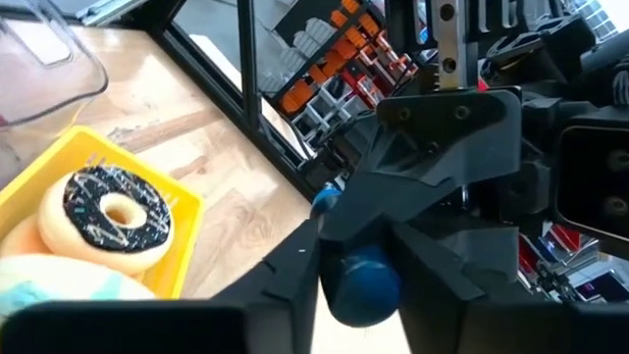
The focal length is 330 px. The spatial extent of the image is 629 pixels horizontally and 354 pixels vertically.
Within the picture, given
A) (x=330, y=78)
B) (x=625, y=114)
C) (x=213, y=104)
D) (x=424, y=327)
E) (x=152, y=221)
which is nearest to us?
(x=424, y=327)

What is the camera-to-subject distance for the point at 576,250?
12.718ft

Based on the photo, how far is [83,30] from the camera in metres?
0.40

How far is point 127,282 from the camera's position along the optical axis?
0.488ft

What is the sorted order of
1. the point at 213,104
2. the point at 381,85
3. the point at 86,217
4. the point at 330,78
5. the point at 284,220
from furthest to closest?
1. the point at 330,78
2. the point at 381,85
3. the point at 213,104
4. the point at 284,220
5. the point at 86,217

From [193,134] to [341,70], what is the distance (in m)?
1.92

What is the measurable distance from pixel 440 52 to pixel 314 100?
1980 mm

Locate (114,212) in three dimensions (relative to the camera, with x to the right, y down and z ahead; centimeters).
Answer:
(-13.3, 2.4, 21.9)

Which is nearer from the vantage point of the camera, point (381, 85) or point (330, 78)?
point (381, 85)

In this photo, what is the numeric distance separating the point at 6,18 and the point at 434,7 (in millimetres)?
407

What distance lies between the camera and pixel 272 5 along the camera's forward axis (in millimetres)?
4012

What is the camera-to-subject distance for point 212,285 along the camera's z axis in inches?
12.08

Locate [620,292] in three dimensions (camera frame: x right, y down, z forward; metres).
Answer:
(3.702, 1.394, 3.882)

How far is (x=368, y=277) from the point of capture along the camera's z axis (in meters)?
0.09

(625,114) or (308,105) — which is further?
(308,105)

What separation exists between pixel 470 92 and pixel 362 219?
6.9 centimetres

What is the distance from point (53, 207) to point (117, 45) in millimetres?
325

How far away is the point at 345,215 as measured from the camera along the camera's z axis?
0.333 feet

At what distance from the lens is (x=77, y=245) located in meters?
0.18

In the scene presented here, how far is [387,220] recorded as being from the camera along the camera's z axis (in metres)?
0.10

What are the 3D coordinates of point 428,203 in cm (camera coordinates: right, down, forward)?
(3.9, 0.9, 11.1)

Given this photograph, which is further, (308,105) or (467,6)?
(308,105)

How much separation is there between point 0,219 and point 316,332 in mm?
296
